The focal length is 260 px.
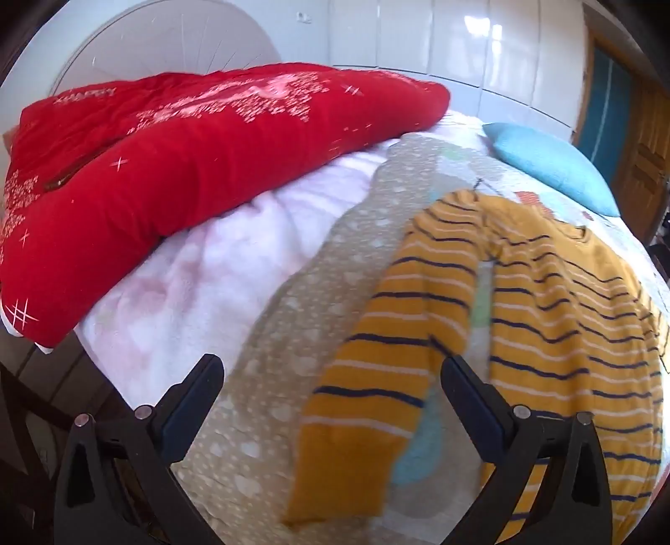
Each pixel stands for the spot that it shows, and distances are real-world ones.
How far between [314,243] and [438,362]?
0.177 m

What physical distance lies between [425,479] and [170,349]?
203 mm

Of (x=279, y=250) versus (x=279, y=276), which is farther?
(x=279, y=250)

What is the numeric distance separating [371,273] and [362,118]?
0.314m

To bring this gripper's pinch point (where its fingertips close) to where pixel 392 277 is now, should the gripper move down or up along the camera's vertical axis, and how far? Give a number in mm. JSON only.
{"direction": "up", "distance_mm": 37}

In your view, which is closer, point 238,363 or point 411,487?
point 411,487

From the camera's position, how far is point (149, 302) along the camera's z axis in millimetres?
199

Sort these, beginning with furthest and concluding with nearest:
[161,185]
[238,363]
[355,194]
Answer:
[355,194] → [161,185] → [238,363]

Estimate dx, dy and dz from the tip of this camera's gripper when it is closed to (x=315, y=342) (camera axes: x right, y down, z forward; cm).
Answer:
(-1.2, 1.1, 5.7)

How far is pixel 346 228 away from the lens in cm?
29.6

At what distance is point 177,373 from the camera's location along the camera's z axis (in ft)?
0.520

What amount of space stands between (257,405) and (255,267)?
141 mm

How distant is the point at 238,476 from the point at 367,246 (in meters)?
0.243

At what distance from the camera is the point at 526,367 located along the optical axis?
0.161 metres

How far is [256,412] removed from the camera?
146 mm

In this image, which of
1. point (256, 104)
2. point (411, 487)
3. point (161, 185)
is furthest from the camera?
point (256, 104)

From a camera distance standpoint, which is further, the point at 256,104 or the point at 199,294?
the point at 256,104

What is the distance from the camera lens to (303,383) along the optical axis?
0.162 m

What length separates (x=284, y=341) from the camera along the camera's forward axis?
0.612 feet

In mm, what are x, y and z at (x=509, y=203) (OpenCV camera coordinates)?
(300, -129, 347)

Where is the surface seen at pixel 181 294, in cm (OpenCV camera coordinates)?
(-13.9, 1.3, 21.0)

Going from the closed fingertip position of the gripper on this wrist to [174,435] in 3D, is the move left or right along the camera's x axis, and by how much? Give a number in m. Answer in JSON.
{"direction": "left", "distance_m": 0.049}

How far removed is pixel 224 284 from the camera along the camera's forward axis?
0.229 metres

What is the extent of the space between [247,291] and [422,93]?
714 mm

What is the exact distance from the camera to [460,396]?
0.081 m

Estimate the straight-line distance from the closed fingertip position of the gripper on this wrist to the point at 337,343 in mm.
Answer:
58

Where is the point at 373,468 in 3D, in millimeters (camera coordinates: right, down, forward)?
(24, 110, 121)
